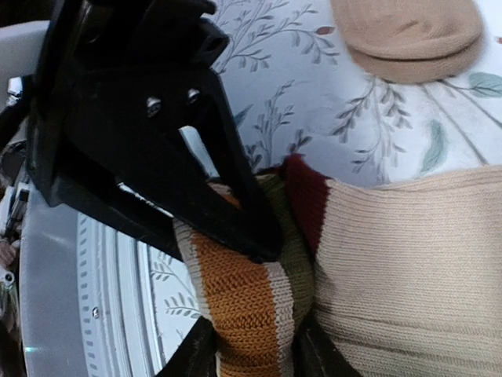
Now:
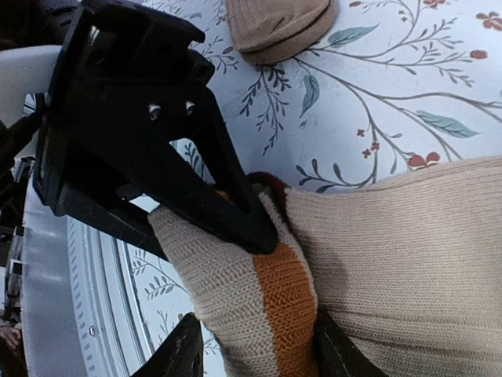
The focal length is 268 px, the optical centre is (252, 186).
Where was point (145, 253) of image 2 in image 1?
[169, 259]
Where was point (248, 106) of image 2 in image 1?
[346, 128]
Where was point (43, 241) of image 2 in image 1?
hidden
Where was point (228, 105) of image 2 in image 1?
[317, 114]
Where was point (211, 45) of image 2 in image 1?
[300, 14]
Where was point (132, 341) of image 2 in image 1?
[141, 344]
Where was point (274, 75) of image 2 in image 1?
[390, 98]
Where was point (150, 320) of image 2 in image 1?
[167, 335]
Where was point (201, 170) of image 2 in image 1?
hidden
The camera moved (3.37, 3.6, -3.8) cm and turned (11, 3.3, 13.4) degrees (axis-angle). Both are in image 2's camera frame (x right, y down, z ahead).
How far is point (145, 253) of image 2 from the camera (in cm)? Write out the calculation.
Match in image 1: (169, 259)
Lens distortion: too large to triangulate
Estimated depth ≈ 17.4 cm
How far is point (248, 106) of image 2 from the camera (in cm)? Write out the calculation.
Match in image 1: (346, 128)
Lens distortion: too large to triangulate
Estimated depth ≈ 15.7 cm
